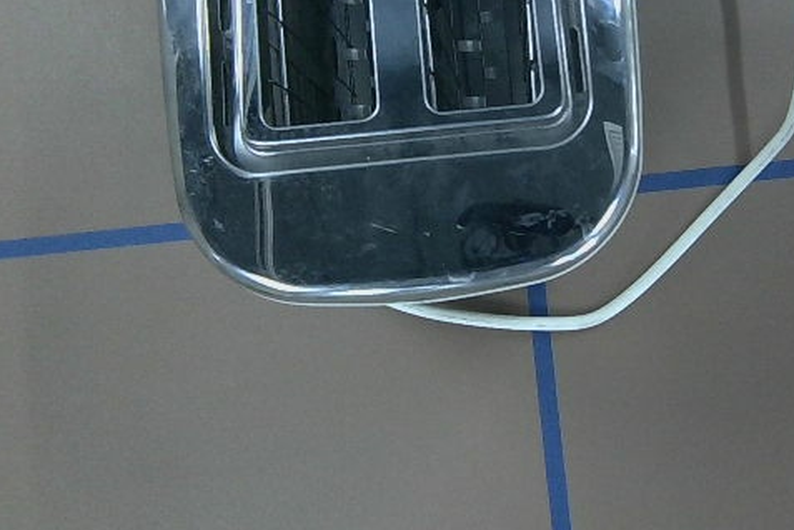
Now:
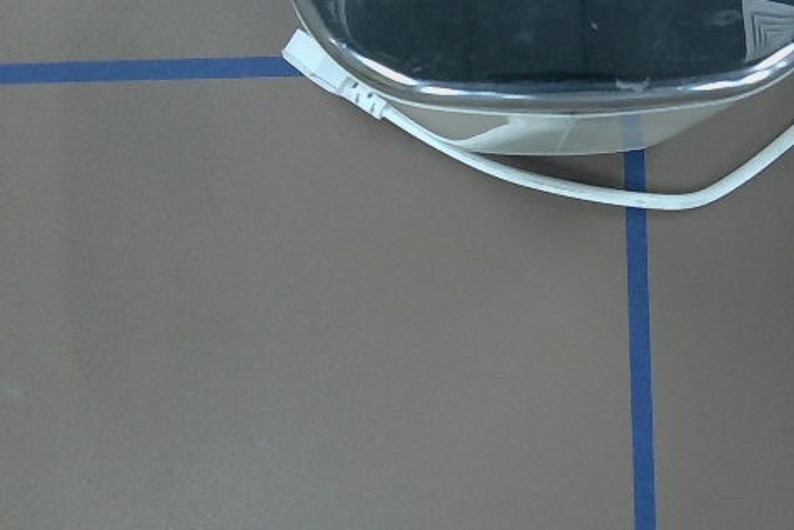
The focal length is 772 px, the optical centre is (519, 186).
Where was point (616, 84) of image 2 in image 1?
[449, 278]
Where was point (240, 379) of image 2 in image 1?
[192, 517]
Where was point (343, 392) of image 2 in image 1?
[287, 522]
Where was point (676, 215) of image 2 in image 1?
[577, 334]
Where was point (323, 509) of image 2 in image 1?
out of view
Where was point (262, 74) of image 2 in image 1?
hidden
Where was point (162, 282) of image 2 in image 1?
[117, 432]
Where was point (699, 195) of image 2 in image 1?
[595, 315]
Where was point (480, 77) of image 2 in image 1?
[337, 281]
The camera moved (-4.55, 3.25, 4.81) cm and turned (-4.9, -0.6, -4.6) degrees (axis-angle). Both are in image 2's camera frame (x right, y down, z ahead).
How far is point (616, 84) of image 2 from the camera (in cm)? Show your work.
Match in image 1: (449, 278)
Lens distortion: small
Corrected for the turn = (449, 278) rotated by (4.9, 0.6, 4.6) degrees = (453, 206)
Disparity in x = 453 - 616 = -163 px
Pixels from centre = 453 - 519 = -66 px
Depth = (focal length × move right - pixels from centre × move ahead) / disparity = (772 × (-4.55) - (-66) × 4.81) / (-163) = (-3512.6 - (-317.46)) / (-163) = -3195.14 / (-163) = 19.6 cm
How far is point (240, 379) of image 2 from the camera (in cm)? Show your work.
Match in image 1: (192, 517)
Lens distortion: small
Corrected for the turn = (192, 517) rotated by (4.9, 0.6, 4.6) degrees = (189, 415)
Disparity in x = 189 - 240 = -51 px
Pixels from centre = 189 - 519 = -330 px
Depth = (focal length × move right - pixels from centre × move ahead) / disparity = (772 × (-4.55) - (-330) × 4.81) / (-51) = (-3512.6 - (-1587.3)) / (-51) = -1925.3 / (-51) = 37.8 cm
